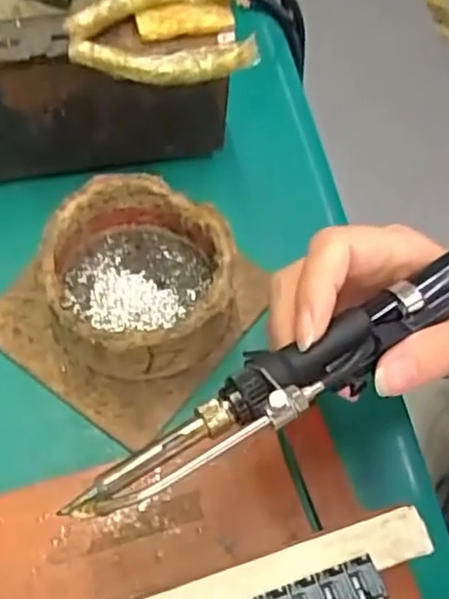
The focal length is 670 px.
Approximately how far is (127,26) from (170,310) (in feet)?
0.40

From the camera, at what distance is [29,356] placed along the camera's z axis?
0.30 meters

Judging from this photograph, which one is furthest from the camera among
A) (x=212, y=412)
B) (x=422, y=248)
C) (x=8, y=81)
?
(x=8, y=81)

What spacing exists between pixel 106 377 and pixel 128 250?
0.07m

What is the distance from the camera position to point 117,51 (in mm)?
298

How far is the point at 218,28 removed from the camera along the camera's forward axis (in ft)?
1.04

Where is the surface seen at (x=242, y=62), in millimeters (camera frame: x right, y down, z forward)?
(7, -97, 307)

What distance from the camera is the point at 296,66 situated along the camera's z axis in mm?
452

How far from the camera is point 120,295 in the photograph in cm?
31.5

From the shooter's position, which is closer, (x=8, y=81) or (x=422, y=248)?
(x=422, y=248)

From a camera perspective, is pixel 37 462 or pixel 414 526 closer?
pixel 414 526

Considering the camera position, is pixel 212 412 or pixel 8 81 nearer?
pixel 212 412

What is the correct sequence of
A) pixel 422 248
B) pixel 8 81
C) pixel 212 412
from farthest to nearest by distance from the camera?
pixel 8 81 > pixel 422 248 > pixel 212 412

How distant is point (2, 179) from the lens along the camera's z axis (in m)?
0.35

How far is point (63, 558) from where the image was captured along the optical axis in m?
0.26

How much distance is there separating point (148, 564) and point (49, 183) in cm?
20.1

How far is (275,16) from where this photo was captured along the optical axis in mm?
436

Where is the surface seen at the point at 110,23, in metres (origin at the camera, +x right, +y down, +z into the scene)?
(-0.048, -0.113, 0.308)

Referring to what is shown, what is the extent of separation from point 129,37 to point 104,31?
1.1 cm

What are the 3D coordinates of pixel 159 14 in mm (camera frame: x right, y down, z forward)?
(-28, -119, 314)

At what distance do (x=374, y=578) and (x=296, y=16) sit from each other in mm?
328

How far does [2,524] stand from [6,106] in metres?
0.18

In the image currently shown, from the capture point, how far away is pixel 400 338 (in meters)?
0.25
